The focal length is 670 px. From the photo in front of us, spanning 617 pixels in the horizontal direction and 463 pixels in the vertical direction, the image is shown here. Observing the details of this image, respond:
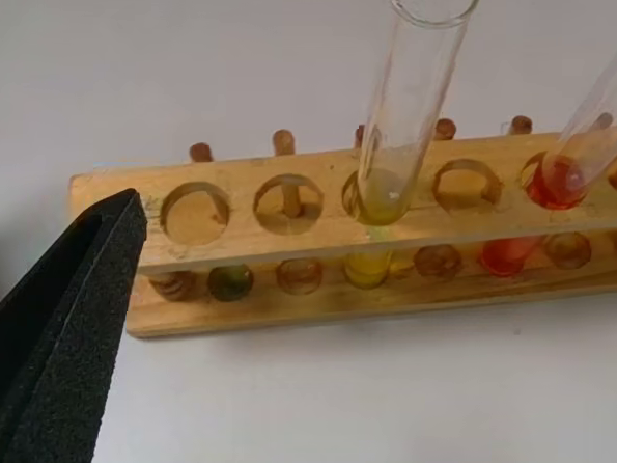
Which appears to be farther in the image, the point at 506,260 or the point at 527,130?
the point at 506,260

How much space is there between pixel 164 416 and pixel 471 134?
197mm

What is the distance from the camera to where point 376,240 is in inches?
8.56

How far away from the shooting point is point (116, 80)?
358mm

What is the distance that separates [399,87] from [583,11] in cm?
26.7

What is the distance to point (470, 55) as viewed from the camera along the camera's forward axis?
1.160ft

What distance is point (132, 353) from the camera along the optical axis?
29.8cm

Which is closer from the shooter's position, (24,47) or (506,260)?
(506,260)

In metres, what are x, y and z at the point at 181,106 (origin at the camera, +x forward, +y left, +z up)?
(0.349, 0.064, 0.064)

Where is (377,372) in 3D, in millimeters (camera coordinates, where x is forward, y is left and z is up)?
(288, -31, -61)

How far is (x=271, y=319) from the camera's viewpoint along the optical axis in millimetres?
290

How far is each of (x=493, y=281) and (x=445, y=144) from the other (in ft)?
0.29

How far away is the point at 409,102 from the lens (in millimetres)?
153

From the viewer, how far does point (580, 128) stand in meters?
0.19

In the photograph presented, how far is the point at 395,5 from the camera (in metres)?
0.13

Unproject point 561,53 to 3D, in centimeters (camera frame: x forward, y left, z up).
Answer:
(35.2, -13.7, 9.6)

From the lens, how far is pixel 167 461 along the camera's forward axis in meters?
0.28

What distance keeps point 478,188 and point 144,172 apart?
114 millimetres

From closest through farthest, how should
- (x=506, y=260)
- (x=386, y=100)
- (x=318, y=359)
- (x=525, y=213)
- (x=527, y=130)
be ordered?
1. (x=386, y=100)
2. (x=525, y=213)
3. (x=527, y=130)
4. (x=506, y=260)
5. (x=318, y=359)

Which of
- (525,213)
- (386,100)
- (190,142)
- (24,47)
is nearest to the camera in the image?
(386,100)

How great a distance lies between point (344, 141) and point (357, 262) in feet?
0.27

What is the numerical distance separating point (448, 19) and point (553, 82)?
0.784 ft
